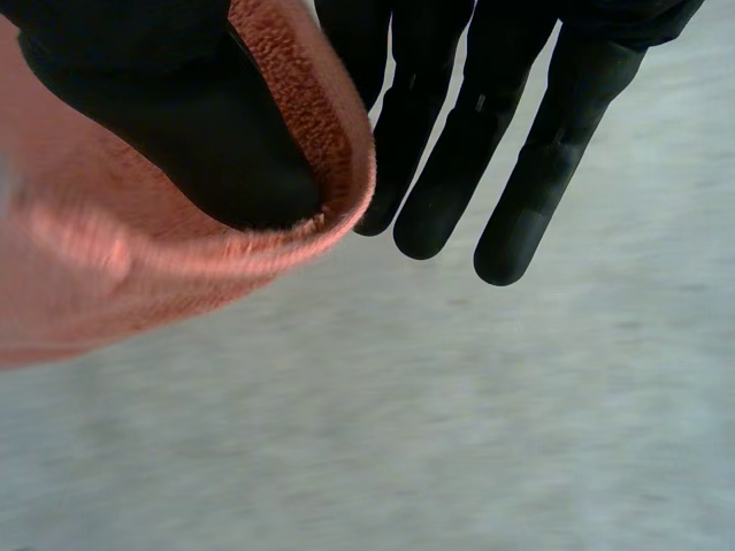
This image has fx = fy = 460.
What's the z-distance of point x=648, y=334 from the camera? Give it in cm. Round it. 65cm.
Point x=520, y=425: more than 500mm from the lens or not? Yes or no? Yes.
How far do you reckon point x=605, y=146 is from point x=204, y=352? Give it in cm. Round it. 61cm.
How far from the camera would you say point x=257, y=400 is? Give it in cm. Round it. 53cm.
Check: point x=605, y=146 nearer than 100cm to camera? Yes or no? Yes.
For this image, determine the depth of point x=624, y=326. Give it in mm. 644mm.
